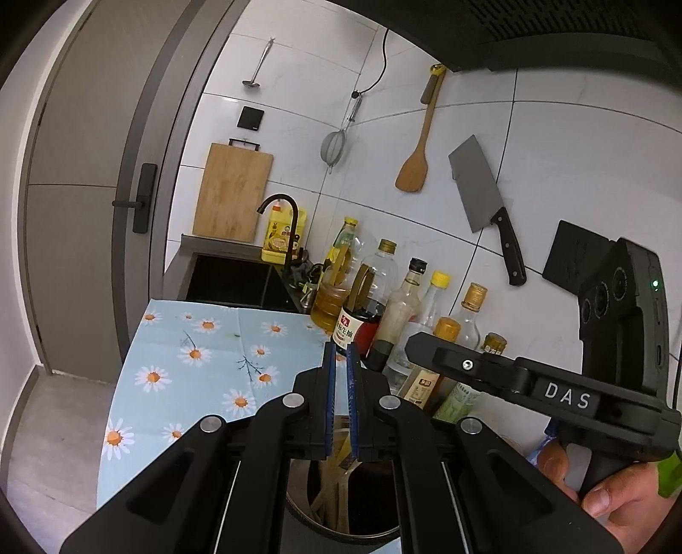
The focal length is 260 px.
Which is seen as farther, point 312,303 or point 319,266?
point 319,266

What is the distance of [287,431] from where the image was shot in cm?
7.1

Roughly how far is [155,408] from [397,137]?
79.5 cm

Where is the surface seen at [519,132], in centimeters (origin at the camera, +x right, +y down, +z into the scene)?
(30.5, -26.4, 32.1)

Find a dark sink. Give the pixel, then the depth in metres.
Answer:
[235, 277], 0.956 metres

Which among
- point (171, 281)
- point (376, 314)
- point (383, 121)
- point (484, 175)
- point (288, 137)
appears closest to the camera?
point (484, 175)

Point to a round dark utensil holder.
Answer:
(301, 505)

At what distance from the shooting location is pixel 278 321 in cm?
61.5

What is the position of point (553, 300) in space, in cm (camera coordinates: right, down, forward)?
(29.2, 2.1, 28.0)

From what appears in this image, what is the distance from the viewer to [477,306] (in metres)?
0.358

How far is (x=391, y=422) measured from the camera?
0.238 feet

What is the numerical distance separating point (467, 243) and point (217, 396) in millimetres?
483

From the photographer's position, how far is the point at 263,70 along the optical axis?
739 millimetres

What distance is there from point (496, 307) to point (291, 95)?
101.7 centimetres

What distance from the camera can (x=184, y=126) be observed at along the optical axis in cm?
72.6

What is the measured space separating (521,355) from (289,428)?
37.3cm

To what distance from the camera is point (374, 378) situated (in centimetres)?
9.6

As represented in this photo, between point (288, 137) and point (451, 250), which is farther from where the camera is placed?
point (288, 137)

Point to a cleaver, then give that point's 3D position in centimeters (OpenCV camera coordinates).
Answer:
(478,188), at (23.7, -17.0, 39.6)

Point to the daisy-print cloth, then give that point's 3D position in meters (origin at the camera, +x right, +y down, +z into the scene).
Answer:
[192,362], at (-0.254, 0.131, 0.379)

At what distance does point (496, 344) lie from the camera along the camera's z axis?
12.19 inches
